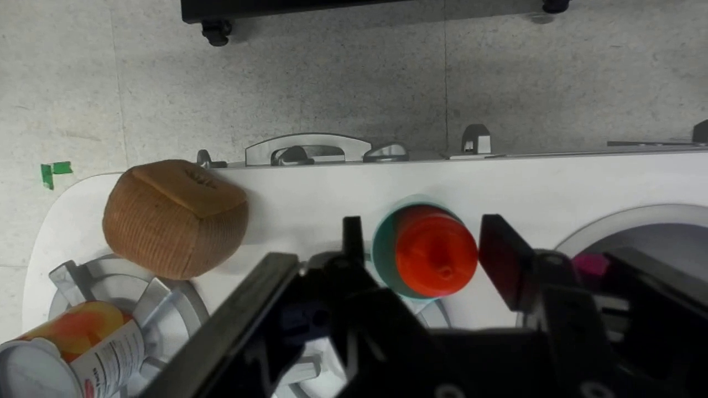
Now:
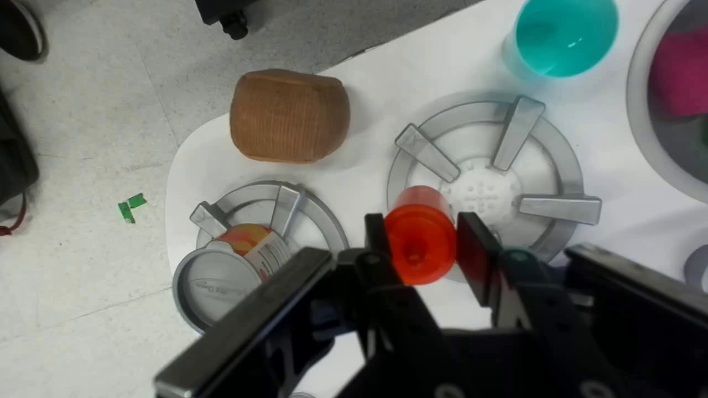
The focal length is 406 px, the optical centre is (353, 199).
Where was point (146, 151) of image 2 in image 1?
[88, 122]
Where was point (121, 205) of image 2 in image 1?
[44, 167]
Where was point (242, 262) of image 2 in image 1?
[65, 369]
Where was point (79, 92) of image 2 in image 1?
[35, 37]
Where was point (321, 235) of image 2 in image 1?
[186, 332]
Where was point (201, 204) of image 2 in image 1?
[65, 264]
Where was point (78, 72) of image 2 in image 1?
[40, 16]
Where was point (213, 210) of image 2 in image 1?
[79, 273]
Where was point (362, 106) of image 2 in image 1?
[266, 219]
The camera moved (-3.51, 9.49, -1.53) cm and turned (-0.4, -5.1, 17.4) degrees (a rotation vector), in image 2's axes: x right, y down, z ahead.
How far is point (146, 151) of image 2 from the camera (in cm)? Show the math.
Same point in image 1: (88, 122)
Lens distortion: small
Corrected for the turn = (88, 122) rotated by (0.4, 5.1, -17.4) degrees = (126, 196)
Parallax in y = 196 - 151 = 45 px
Pixels from centre = 196 - 199 = -3 px
Depth = (focal length · move down - pixels from centre · move ahead) / parallax = (406 · 9.49 - (-3) · (-1.53)) / 45 = (3852.94 - 4.59) / 45 = 3848.35 / 45 = 85.5 cm
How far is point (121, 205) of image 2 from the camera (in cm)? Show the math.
Same point in image 1: (44, 167)
Lens distortion: small
Corrected for the turn = (44, 167) rotated by (0.4, 5.1, -17.4) degrees = (101, 249)
Parallax in y = 249 - 205 = 44 px
Pixels from centre = 249 - 199 = 50 px
Depth = (focal length · move down - pixels from centre · move ahead) / parallax = (406 · 9.49 - 50 · (-1.53)) / 44 = (3852.94 - (-76.5)) / 44 = 3929.44 / 44 = 89.3 cm
